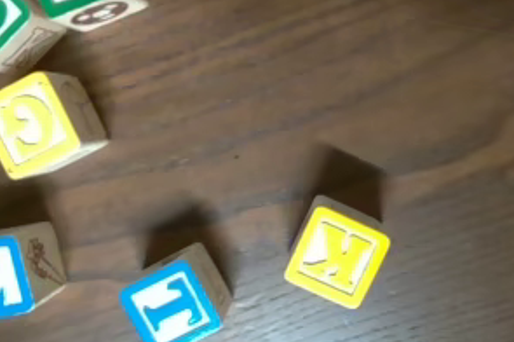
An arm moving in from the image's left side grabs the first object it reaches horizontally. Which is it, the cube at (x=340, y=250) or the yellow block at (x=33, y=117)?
The yellow block.
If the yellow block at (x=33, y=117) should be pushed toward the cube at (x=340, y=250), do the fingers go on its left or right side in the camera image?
Left.
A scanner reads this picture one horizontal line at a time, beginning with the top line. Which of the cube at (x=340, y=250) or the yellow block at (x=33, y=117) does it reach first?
The yellow block.
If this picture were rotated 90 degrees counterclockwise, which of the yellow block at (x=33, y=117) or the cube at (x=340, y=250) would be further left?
The yellow block.
